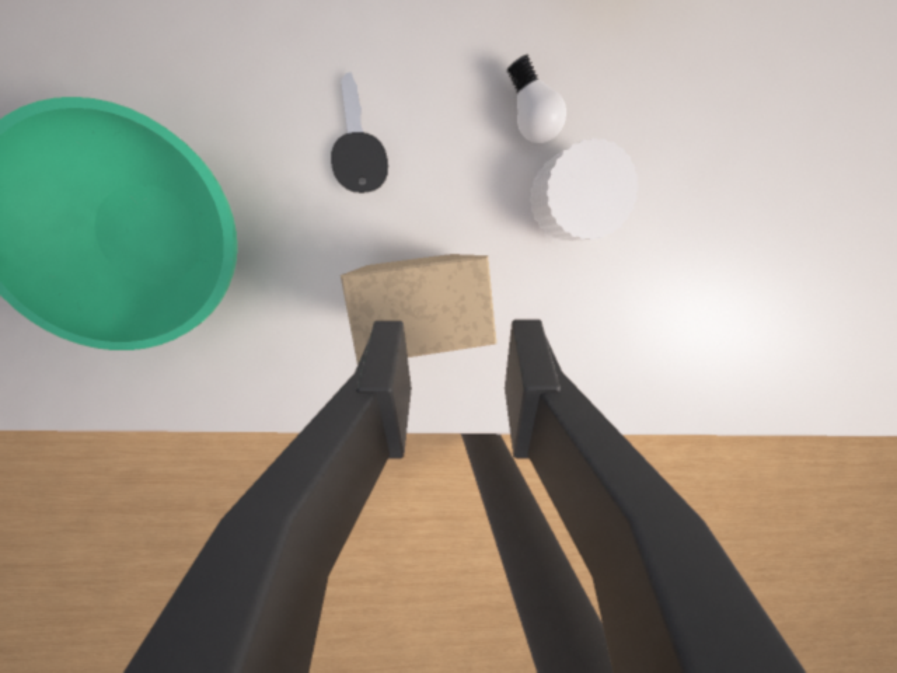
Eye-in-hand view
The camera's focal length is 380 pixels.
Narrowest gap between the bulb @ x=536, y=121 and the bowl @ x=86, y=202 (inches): 5.4 in
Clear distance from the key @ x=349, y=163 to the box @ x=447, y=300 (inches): 1.4 in
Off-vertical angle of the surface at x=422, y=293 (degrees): 90 degrees
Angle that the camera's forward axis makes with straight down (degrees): 14 degrees
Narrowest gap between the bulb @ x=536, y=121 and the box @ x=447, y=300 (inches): 2.6 in
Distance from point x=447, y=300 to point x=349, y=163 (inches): 4.4 in
